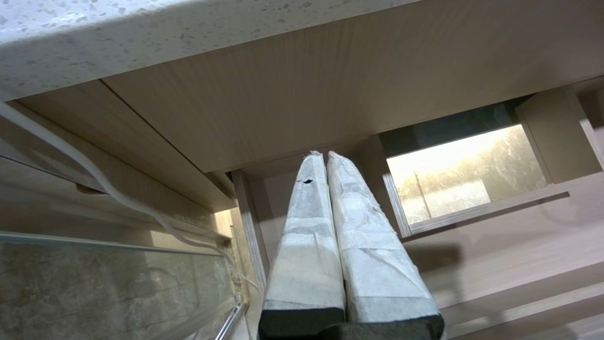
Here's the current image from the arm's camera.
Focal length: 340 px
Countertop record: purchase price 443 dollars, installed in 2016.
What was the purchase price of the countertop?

443 dollars

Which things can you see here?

Taped gripper fingers, wooden cabinetry, a speckled countertop, a pale cable

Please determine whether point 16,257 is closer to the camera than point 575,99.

no

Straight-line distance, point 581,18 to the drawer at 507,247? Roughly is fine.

48 cm

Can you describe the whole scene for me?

The view is tilted, with a speckled pale countertop across the top left and light wood-grain cabinetry below it. Two gripper fingers wrapped in worn white tape point in from the bottom, next to a rectangular opening in the wood with a bright, mottled surface visible through it. On the left, a pale cable hangs down in front of a gap beside the cabinetry.

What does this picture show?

A gripper with two fingers wrapped in white tape reaches toward light wooden cabinetry under a speckled pale countertop.

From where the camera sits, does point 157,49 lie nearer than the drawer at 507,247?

yes

